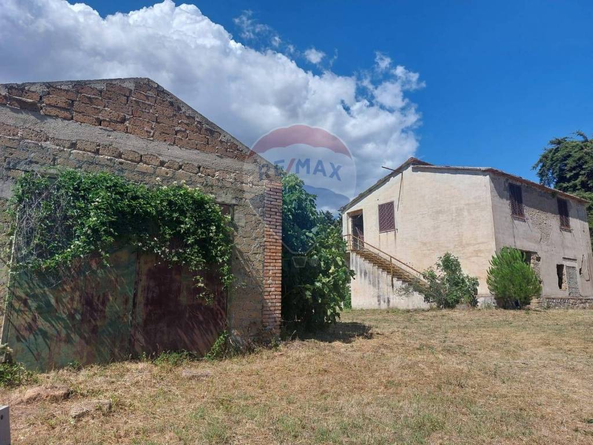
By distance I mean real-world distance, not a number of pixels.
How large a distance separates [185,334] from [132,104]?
3.66m

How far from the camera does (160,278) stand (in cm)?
595

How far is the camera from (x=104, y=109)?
19.8 ft

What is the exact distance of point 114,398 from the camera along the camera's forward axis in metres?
4.18

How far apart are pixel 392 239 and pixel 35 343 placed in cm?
1636

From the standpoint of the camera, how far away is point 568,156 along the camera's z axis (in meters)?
27.4

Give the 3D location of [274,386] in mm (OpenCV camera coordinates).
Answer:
(-279, 2045, 5008)

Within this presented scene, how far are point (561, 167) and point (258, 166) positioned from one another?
92.4ft

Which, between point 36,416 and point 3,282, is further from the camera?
point 3,282

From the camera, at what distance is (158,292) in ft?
19.4

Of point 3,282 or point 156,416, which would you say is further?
point 3,282

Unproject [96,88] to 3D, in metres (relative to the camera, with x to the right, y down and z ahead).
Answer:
(-2.99, -2.00, 6.00)

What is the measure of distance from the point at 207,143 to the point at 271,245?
82.2 inches

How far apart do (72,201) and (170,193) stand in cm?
130

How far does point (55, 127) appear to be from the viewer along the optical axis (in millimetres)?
5582

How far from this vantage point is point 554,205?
19250 mm

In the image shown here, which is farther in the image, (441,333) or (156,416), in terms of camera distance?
(441,333)

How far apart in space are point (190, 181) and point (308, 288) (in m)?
3.06

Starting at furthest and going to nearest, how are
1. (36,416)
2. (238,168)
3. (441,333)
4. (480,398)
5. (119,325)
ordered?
(441,333) > (238,168) > (119,325) > (480,398) > (36,416)

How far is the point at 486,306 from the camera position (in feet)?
49.7

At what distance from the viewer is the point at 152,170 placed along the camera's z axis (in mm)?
6230

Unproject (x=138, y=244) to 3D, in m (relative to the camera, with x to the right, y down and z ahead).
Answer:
(-2.23, 0.32, 5.67)

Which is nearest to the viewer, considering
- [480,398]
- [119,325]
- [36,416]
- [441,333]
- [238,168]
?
[36,416]
